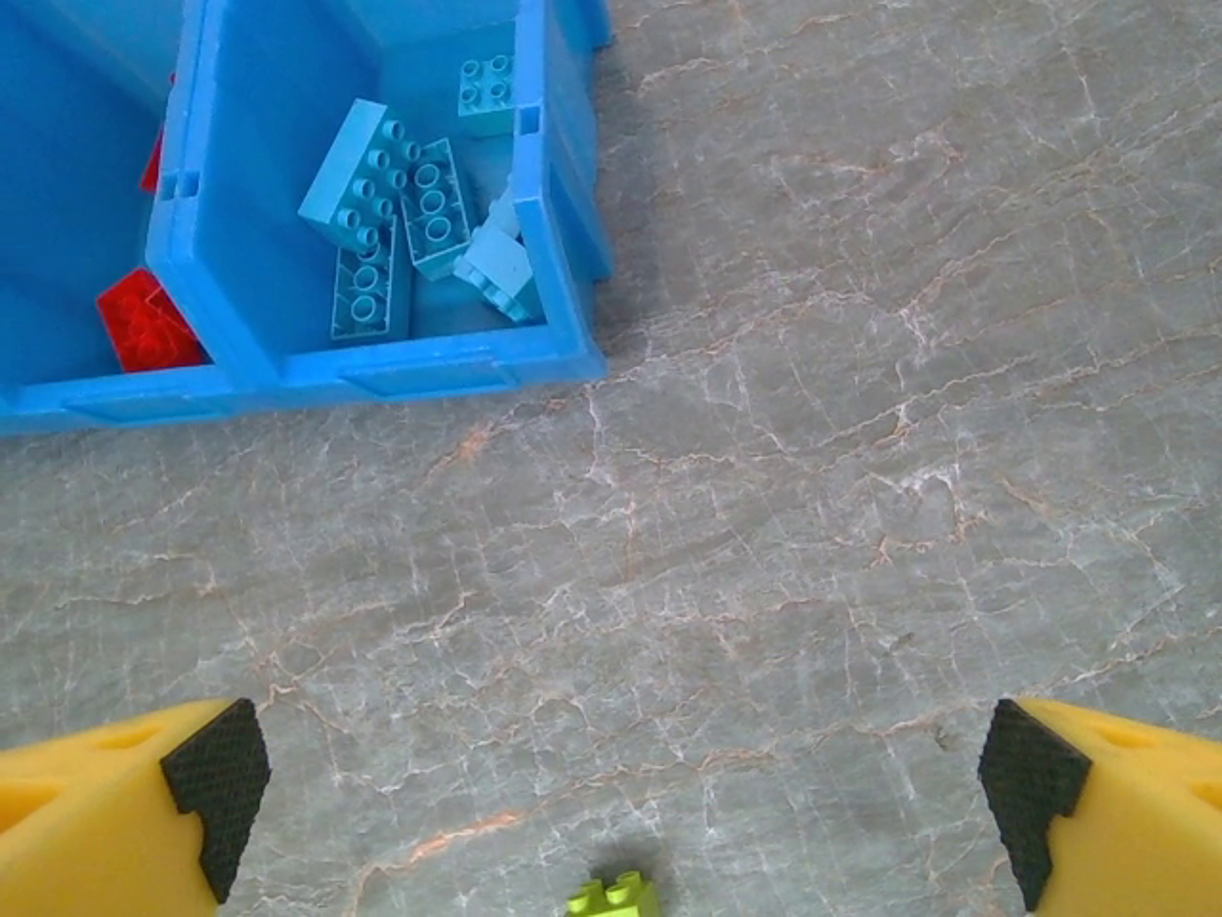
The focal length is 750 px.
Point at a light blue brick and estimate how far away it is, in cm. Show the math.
Position in the image: (358, 186)
Edge pixels: (332, 240), (397, 115)
Apparent size = sqrt((397 - 332)^2 + (240 - 115)^2) = 141 px
Real size: about 6.7 cm
Depth = focal length * real size / apparent size = 750 * 6.7 / 141 = 35.6 cm
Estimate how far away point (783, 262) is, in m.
0.34
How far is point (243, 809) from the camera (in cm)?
9.0
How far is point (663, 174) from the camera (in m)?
0.37
